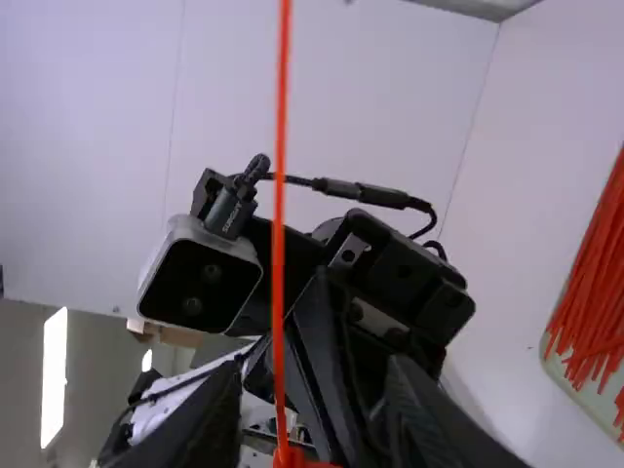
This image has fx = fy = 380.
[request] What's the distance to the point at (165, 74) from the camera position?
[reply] 75.1 cm
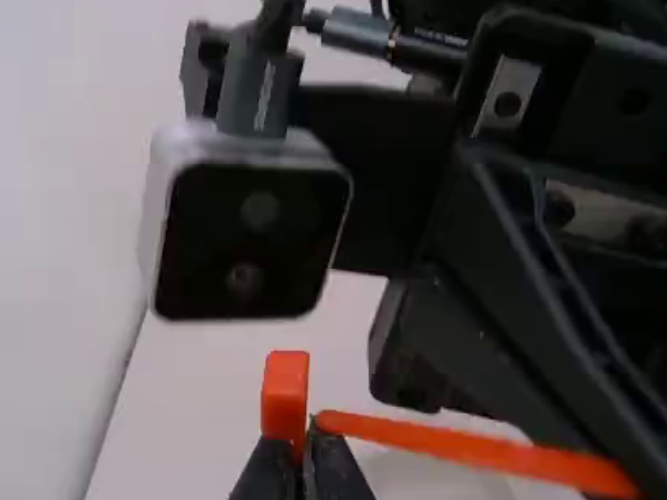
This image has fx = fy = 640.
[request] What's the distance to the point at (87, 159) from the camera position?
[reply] 86.7 cm
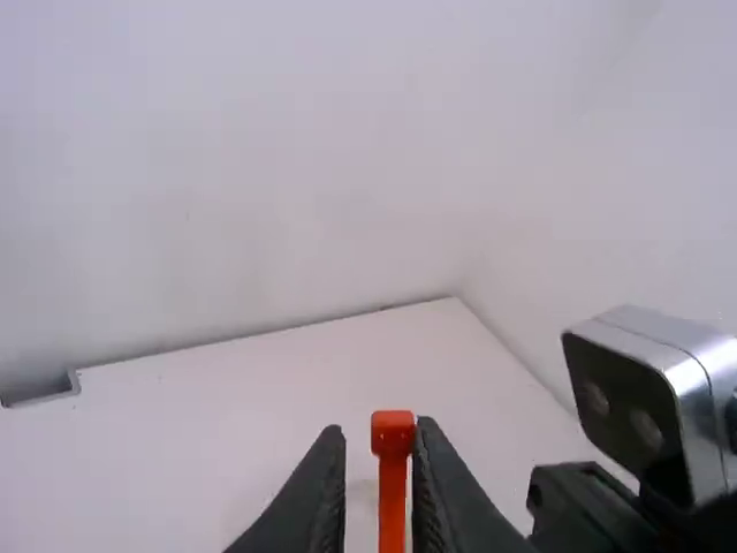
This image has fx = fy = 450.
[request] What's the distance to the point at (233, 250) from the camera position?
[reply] 54.2 cm
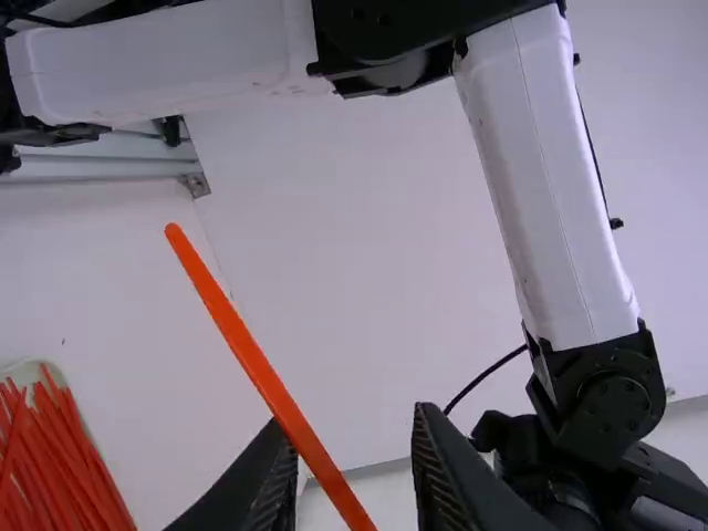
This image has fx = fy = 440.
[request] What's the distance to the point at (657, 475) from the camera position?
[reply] 26.0 cm
